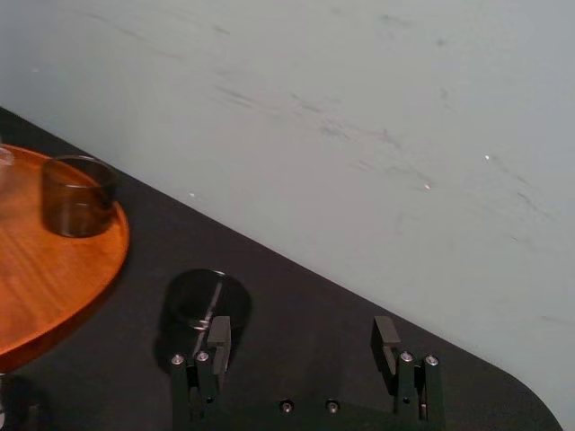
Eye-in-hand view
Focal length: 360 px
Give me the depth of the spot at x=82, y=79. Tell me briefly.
Its depth is about 48.9 centimetres.
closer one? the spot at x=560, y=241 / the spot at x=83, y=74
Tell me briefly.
The spot at x=560, y=241 sits closer.
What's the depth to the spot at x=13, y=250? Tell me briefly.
The spot at x=13, y=250 sits about 30.6 centimetres away.
